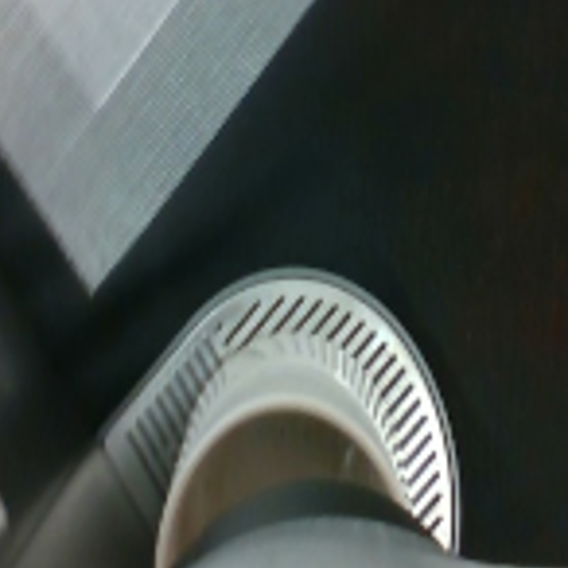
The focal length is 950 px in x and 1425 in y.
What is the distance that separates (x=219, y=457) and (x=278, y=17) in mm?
154

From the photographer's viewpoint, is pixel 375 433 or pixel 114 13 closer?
pixel 375 433

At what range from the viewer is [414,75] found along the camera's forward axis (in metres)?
0.440

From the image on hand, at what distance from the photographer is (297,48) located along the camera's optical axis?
440mm

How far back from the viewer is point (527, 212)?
444mm

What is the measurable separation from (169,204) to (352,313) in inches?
3.64

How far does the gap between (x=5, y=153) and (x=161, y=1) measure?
8.6cm

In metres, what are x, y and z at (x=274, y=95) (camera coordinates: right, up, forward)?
(-0.005, 0.058, 0.442)

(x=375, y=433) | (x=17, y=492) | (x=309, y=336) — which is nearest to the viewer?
(x=17, y=492)

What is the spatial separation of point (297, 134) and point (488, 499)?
0.480 ft

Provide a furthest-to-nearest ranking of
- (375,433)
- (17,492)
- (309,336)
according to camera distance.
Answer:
(309,336), (375,433), (17,492)

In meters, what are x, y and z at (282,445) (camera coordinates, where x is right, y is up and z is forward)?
(-0.001, -0.040, 0.355)

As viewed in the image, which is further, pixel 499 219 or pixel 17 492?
pixel 499 219

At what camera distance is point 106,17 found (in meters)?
0.442

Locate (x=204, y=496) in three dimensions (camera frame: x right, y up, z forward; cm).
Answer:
(-2.9, -5.2, 35.3)

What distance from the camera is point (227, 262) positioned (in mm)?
446

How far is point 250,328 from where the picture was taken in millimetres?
429

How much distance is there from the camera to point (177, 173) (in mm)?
445

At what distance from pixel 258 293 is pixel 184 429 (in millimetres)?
53

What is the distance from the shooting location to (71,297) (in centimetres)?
44.8

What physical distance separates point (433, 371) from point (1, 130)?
0.214m

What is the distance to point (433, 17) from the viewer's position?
1.438ft
